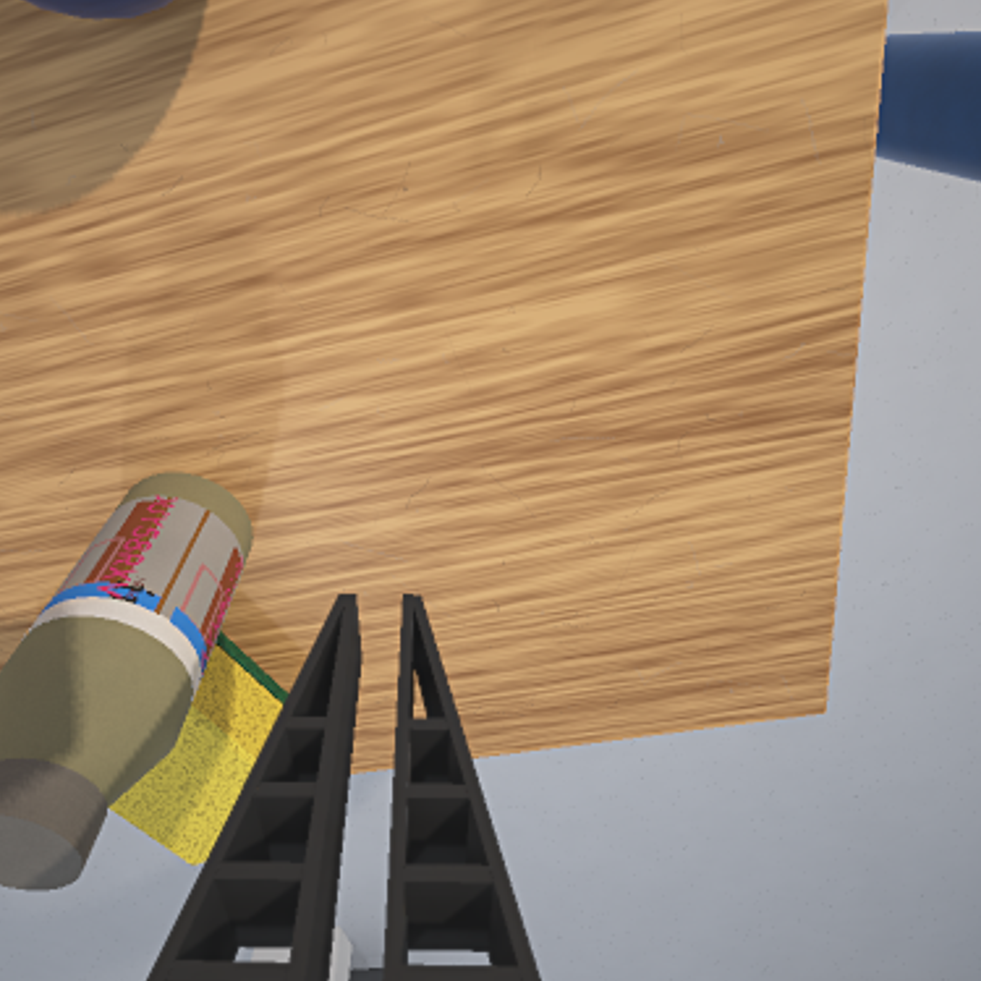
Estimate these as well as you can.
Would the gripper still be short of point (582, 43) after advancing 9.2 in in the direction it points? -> no
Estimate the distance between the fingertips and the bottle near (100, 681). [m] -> 0.078
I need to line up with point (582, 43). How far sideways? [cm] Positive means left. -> -4.5
